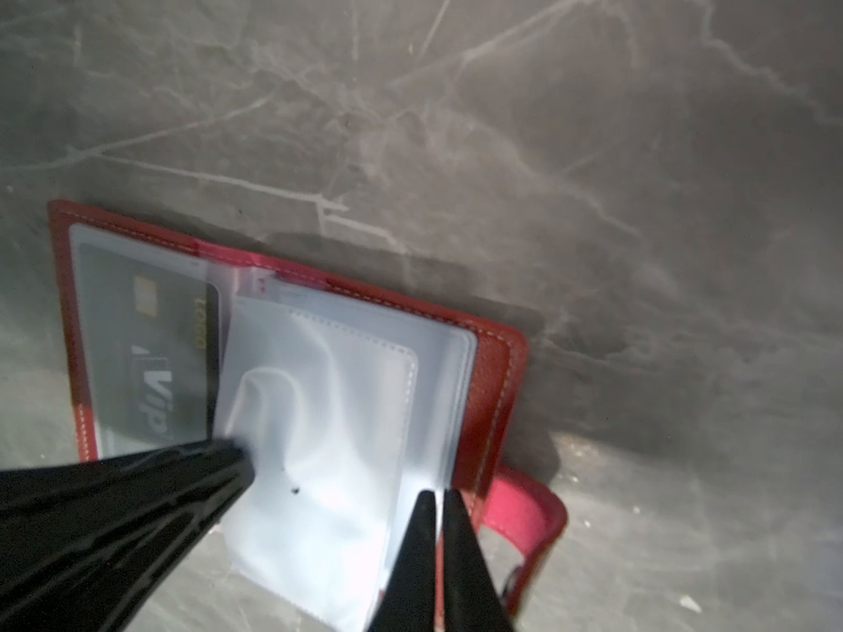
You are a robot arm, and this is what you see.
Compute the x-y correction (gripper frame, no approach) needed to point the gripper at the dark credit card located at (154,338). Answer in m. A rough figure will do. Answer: 0.09 m to the left, 0.03 m up
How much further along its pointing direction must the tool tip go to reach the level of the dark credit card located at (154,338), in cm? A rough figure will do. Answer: approx. 3 cm
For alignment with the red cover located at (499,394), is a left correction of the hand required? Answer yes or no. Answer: no
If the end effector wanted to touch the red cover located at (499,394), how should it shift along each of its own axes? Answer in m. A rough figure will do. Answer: 0.02 m to the right, 0.03 m up, 0.01 m forward
